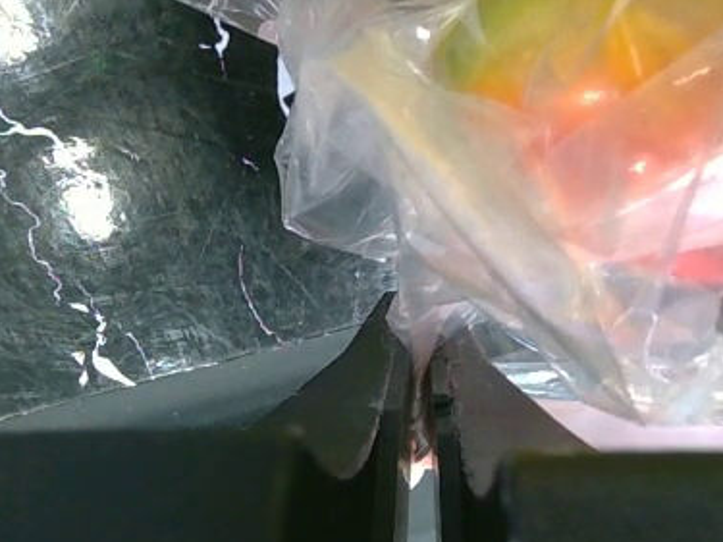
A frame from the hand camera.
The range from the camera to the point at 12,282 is 17 cm.
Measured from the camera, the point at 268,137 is 16 cm away.
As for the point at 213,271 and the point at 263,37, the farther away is the point at 213,271.
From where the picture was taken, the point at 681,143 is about 10 cm away.
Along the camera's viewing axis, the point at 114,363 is 18 cm out.
